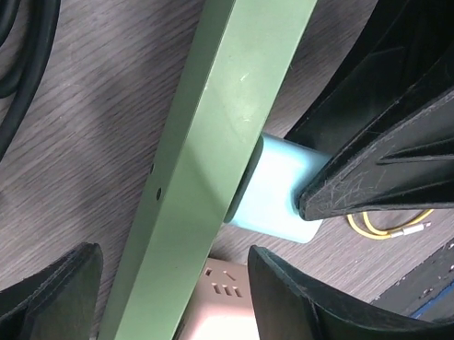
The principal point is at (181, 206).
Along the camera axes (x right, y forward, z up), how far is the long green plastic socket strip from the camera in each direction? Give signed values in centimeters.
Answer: [2.4, 11.9, 6.0]
